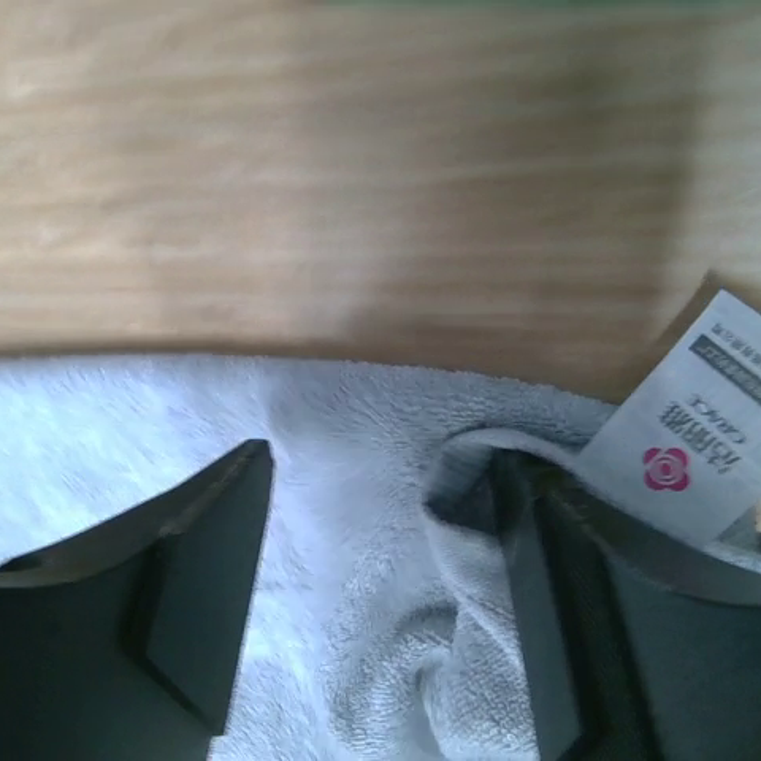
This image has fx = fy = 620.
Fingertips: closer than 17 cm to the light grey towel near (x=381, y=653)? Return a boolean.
true

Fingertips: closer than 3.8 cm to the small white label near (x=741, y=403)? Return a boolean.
false

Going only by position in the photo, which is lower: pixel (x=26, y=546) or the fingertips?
pixel (x=26, y=546)

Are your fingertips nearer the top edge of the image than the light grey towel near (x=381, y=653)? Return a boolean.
true

